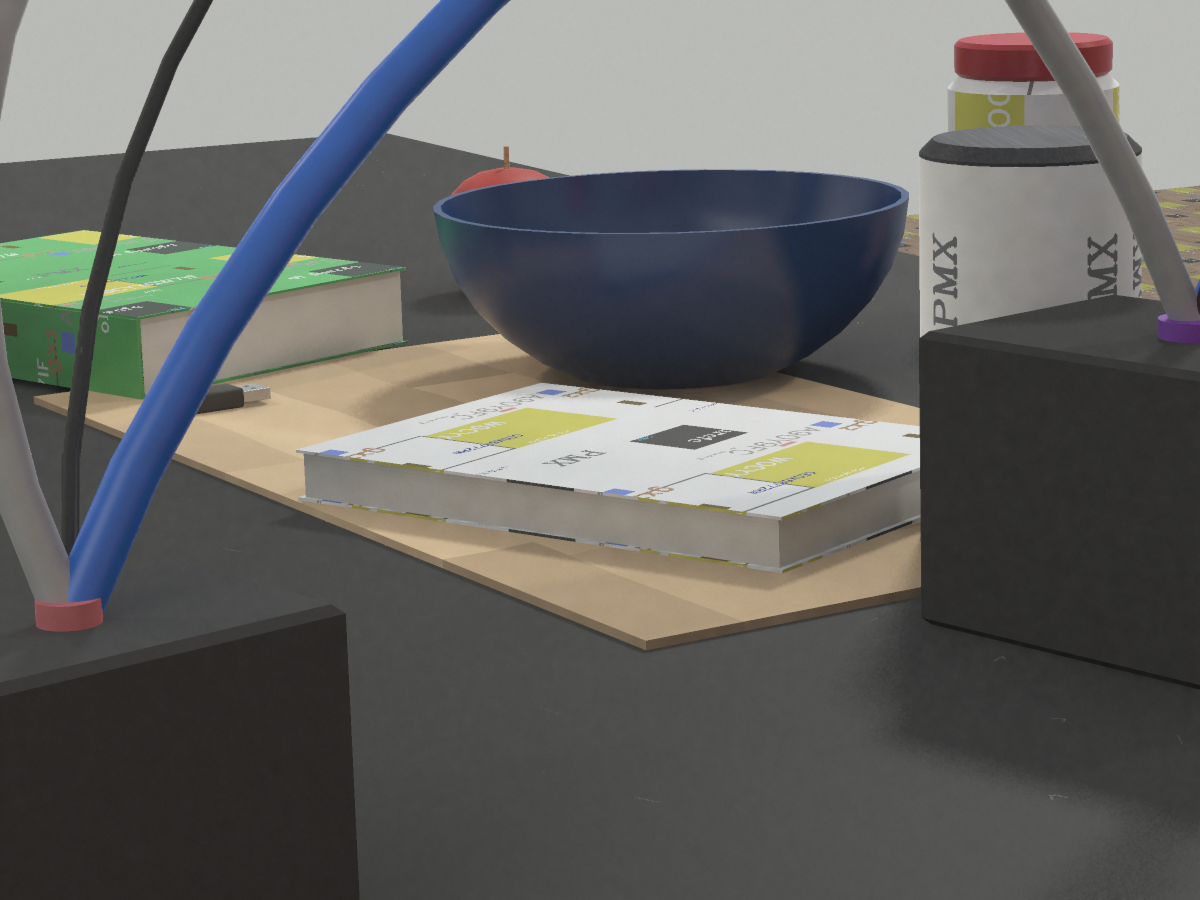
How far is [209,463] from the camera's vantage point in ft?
3.660

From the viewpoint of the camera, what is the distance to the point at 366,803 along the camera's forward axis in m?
0.751

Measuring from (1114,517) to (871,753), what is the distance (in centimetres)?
10.3

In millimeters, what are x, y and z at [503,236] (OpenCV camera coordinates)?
(-36, -79, 1183)

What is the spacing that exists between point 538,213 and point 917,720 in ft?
1.812

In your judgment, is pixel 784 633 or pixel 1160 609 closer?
pixel 1160 609

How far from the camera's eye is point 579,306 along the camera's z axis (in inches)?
46.40

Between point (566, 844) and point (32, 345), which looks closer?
point (566, 844)

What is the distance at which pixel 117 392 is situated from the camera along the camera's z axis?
124.3cm

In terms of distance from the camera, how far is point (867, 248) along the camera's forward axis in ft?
3.924

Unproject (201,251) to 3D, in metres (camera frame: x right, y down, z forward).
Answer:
(-0.174, -0.087, 1.394)

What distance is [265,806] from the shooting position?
633mm

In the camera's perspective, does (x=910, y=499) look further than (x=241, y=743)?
Yes

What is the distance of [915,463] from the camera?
1002 millimetres

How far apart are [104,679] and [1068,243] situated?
0.409 meters

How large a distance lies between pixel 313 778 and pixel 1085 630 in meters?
0.277

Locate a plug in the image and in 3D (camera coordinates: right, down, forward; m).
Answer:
(232, 396), at (-0.139, -0.020, 1.208)

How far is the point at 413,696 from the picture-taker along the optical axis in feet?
2.745
